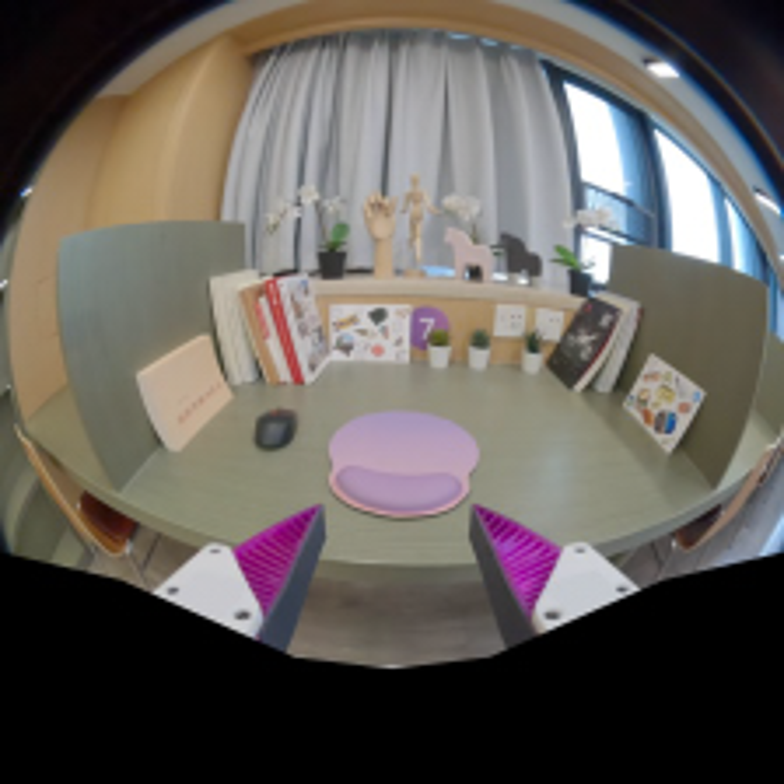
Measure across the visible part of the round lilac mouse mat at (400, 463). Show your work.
Real span ≈ 20.9 cm
Opposite edges: (330, 463), (474, 463)
Span in pixels = 474 - 330 = 144 px
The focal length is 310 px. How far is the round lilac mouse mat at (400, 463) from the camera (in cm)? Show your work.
Depth = focal length * real span / span in pixels = 310 * 20.9 / 144 = 45.0 cm
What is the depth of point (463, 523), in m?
0.335
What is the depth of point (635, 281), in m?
0.561
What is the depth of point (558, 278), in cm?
105.6
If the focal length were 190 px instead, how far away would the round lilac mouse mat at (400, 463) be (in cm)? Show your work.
Depth = focal length * real span / span in pixels = 190 * 20.9 / 144 = 27.6 cm
